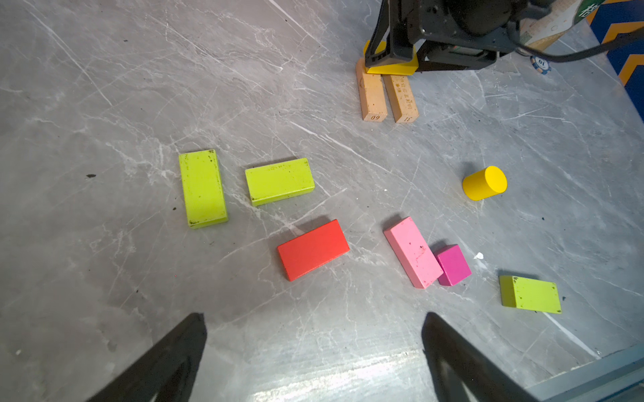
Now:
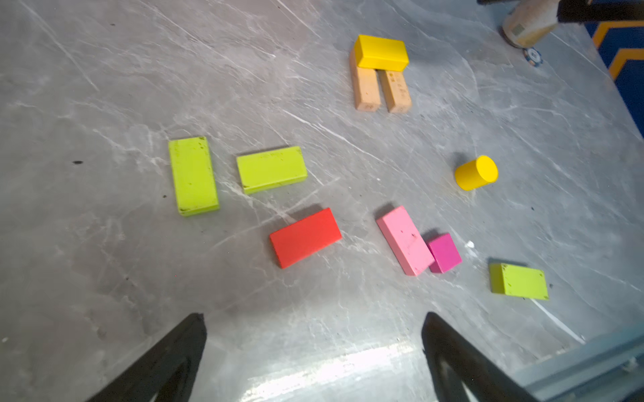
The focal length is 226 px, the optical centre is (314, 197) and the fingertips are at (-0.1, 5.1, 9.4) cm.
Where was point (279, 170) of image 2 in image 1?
[287, 182]
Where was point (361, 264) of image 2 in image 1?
[368, 276]
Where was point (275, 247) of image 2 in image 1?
[283, 259]
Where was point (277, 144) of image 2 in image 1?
[285, 156]
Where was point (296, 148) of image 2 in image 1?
[304, 159]
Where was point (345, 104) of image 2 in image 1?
[351, 115]
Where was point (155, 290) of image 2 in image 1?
[164, 303]
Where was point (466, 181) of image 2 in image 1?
[475, 191]
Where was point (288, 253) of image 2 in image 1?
[296, 265]
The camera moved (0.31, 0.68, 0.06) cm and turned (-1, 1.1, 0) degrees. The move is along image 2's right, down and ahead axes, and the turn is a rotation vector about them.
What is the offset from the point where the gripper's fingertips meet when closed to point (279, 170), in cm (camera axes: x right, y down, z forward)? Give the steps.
In image 1: (287, 182)
Lens distortion: small
With the camera's turn undone = (287, 182) rotated by (1, -1.1, 0) degrees = (283, 178)
Disparity in y = 178 − 170 = 8 px, too small to triangulate
Depth ≈ 21.0 cm
Right of the camera ≈ -3.2 cm
Down from the camera ≈ -2.3 cm
From the fingertips = (right, down, depth) − fingertips = (-3.2, -2.3, 21.0) − (-0.1, 5.1, 9.4) = (-3.1, -7.4, 11.6) cm
Would the fingertips close on that exact spot? no
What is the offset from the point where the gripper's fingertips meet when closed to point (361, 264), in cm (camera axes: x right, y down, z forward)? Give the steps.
In image 1: (368, 276)
Lens distortion: small
With the camera's turn undone = (368, 276) rotated by (1, -1.1, 0) degrees = (363, 271)
Disparity in y = 271 − 264 = 7 px, too small to triangulate
Depth ≈ 22.2 cm
Right of the camera ≈ 4.6 cm
Down from the camera ≈ 6.2 cm
From the fingertips = (right, down, depth) − fingertips = (4.6, 6.2, 22.2) − (-0.1, 5.1, 9.4) = (4.7, 1.1, 12.8) cm
Would the fingertips close on that exact spot? no
